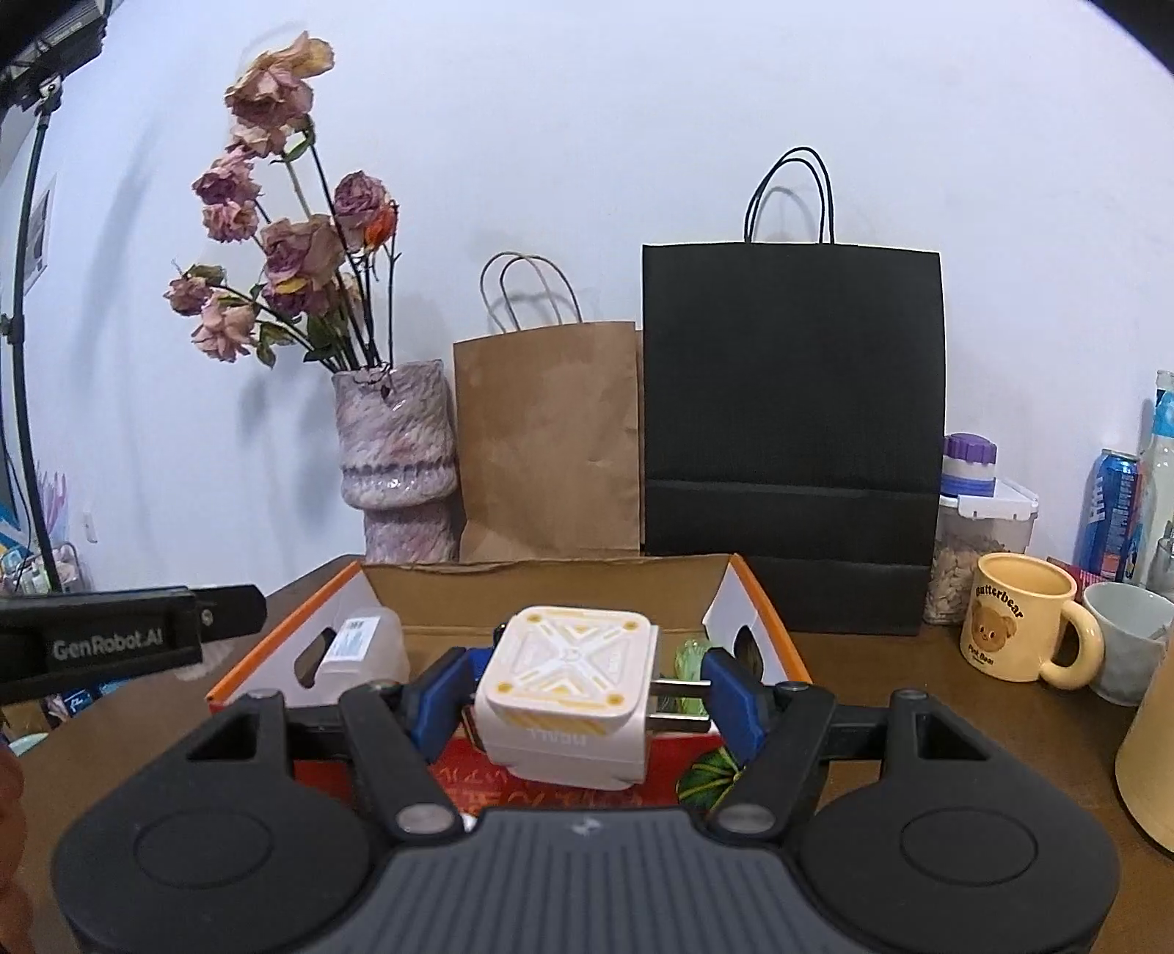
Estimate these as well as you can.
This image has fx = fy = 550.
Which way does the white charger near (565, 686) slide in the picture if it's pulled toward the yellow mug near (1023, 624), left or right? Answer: right
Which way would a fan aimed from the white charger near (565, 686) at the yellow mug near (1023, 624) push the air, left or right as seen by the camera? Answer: right
